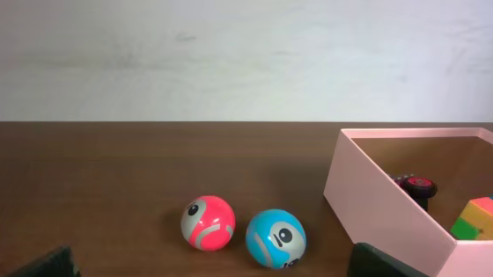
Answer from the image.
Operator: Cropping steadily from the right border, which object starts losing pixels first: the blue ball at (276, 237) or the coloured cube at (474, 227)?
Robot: the coloured cube
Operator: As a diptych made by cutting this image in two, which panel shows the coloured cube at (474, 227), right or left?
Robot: right
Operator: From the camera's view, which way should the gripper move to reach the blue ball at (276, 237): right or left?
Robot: right
